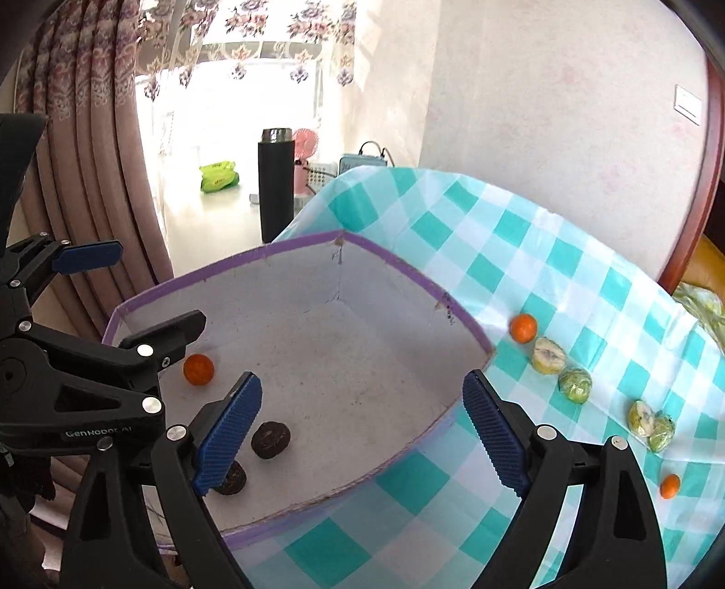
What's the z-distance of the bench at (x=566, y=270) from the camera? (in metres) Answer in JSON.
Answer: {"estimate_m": 0.388}
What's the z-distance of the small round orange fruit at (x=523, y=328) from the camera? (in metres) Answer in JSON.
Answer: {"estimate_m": 0.371}
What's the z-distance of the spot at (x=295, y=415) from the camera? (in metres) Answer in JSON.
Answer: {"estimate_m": 0.279}
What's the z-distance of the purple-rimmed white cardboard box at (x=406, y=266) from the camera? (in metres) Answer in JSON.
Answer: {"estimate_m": 0.305}
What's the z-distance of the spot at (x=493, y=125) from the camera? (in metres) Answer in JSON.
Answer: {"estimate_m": 0.743}
